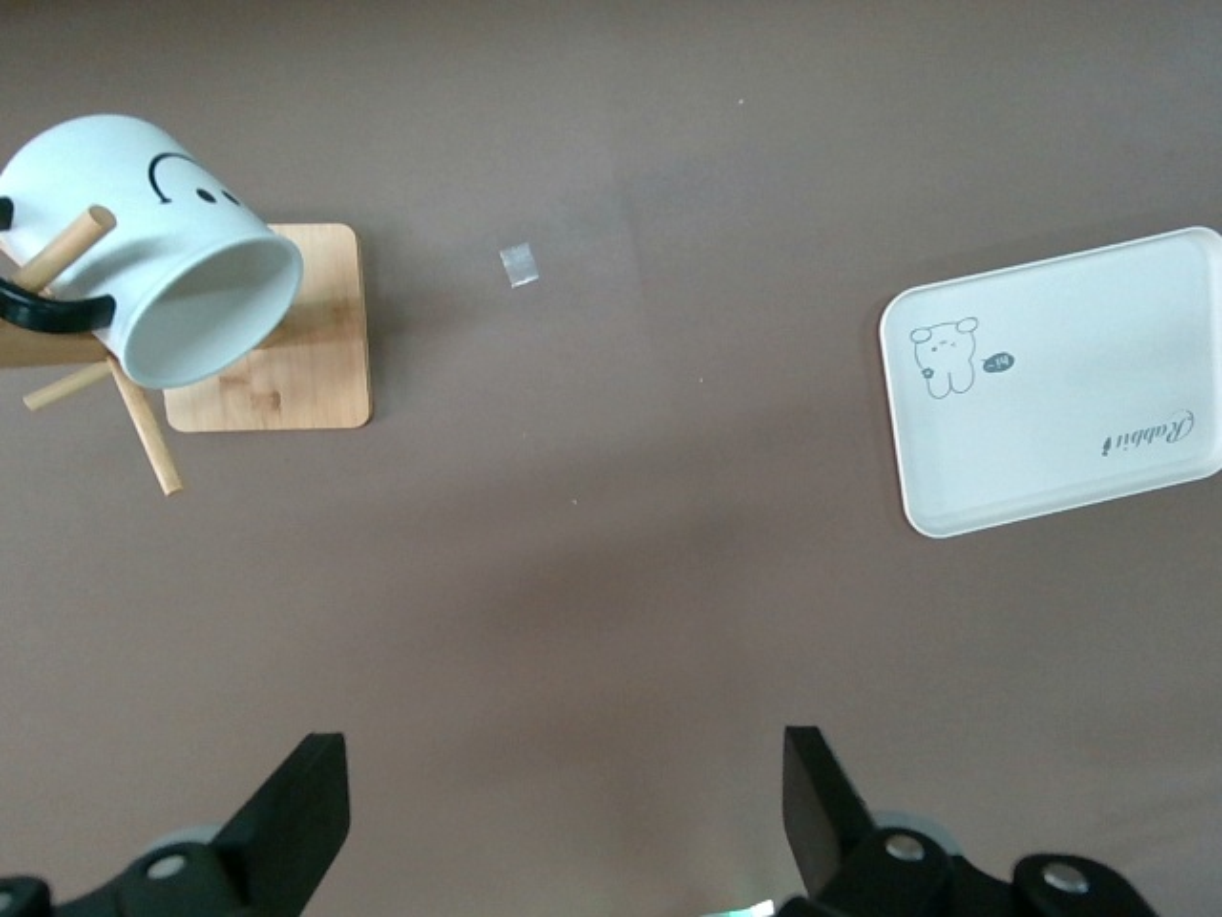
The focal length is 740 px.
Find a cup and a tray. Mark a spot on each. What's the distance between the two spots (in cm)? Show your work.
Cup: at (214, 314), depth ≈ 36.6 cm
Tray: at (1054, 383), depth ≈ 63.7 cm
Gap in the image plane ≈ 58.0 cm
Depth gap = 63.7 - 36.6 = 27.1 cm
Straight-line distance = √(gap in the image plane² + depth gap²) = √(58.0² + 27.1²) = 64.0 cm
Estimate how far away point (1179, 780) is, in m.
0.72
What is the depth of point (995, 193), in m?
0.61
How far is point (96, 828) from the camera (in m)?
0.66
